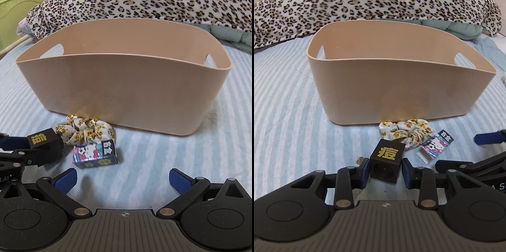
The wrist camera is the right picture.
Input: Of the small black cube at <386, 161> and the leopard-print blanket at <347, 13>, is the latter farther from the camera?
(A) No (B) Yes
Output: (B) Yes
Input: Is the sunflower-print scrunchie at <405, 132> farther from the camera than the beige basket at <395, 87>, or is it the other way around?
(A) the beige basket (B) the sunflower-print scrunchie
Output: (B) the sunflower-print scrunchie
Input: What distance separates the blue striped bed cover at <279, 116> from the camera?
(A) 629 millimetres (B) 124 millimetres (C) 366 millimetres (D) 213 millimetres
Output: (D) 213 millimetres
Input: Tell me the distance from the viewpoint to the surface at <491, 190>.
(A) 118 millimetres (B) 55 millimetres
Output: (B) 55 millimetres
